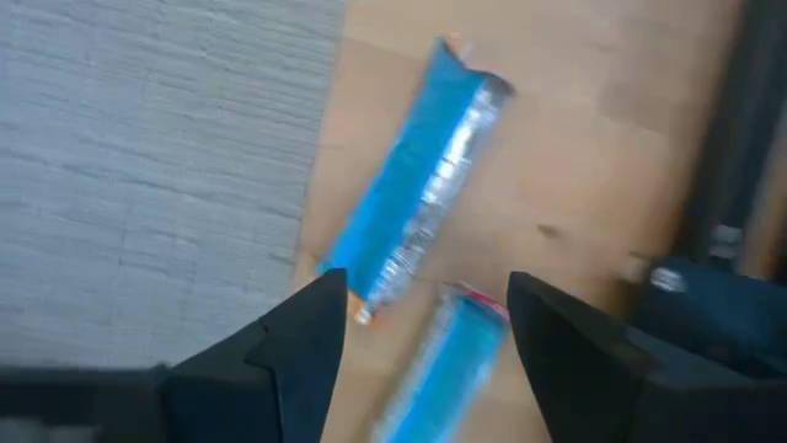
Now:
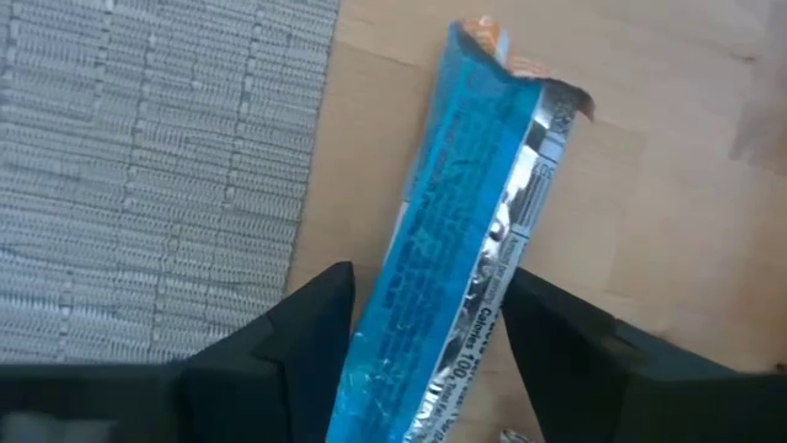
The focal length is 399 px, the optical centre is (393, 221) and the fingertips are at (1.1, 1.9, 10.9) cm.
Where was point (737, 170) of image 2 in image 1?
[603, 122]
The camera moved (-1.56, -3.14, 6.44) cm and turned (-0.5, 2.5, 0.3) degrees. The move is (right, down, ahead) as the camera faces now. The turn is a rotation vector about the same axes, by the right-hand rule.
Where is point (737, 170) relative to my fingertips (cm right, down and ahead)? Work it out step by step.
Match in image 1: (603, 122)
Lens distortion: small
With the camera's turn undone = (603, 122) rotated by (0.5, -2.5, -0.3) degrees = (581, 119)
Shift in x = 581 - 737 = -156 px
Pixels from centre = 581 - 393 = 188 px
Depth = (focal length * move right - pixels from centre * move ahead) / shift = (399 * (-1.56) - 188 * 6.44) / (-156) = (-622.44 - 1210.72) / (-156) = -1833.16 / (-156) = 11.8 cm
Right of the camera = (x - centre x) * depth / focal length = (737 - 393) * 11.8 / 399 = 10.2 cm
Down from the camera = (y - centre y) * depth / focal length = (170 - 221) * 11.8 / 399 = -1.5 cm
From the fingertips = (right, down, depth) - fingertips = (10.2, -1.5, 11.8) - (1.1, 1.9, 10.9) = (9.1, -3.4, 0.9) cm
Between the fingers? no
